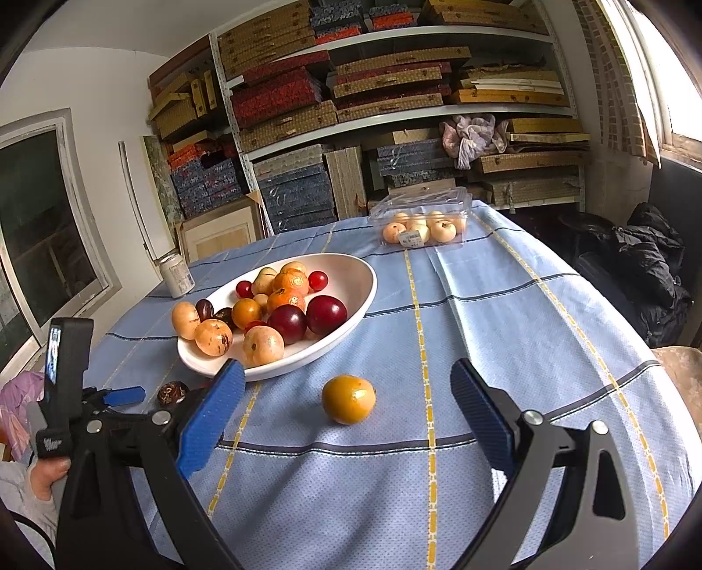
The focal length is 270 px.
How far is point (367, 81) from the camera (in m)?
1.005
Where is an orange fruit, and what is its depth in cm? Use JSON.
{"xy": [347, 397], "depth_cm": 17.6}
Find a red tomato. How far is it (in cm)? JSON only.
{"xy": [318, 278], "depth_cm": 35.9}
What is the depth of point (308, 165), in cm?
131.0
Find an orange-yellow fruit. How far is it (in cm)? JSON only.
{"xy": [291, 279], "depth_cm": 33.5}
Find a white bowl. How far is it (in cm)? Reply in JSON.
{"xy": [352, 278], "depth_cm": 35.6}
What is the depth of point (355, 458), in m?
0.160
